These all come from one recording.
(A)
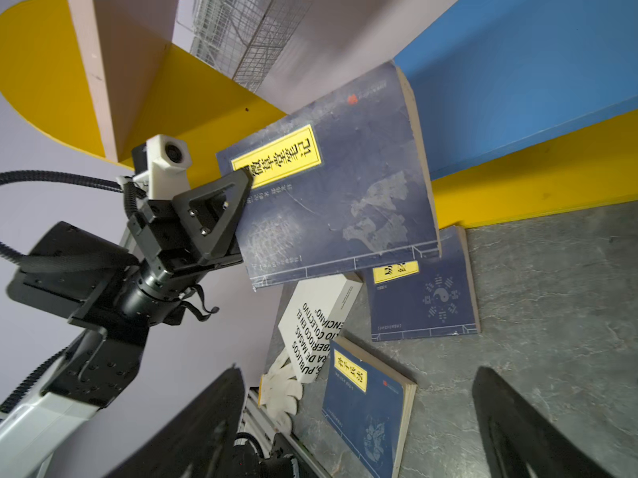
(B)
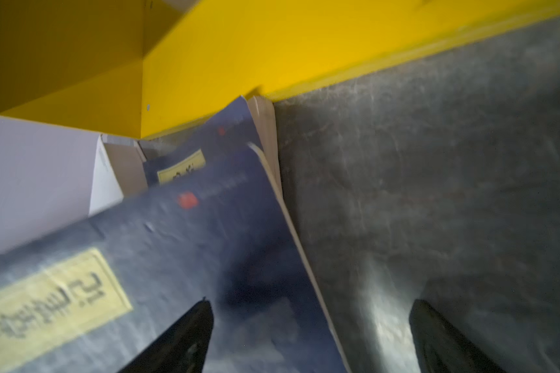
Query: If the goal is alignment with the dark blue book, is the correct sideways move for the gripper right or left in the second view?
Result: left
